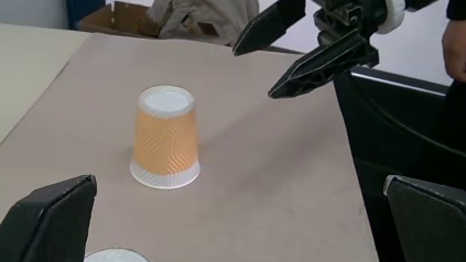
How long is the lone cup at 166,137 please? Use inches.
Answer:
4 in.
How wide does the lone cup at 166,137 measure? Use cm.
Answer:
6 cm.
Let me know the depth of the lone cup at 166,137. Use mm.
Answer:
404 mm.
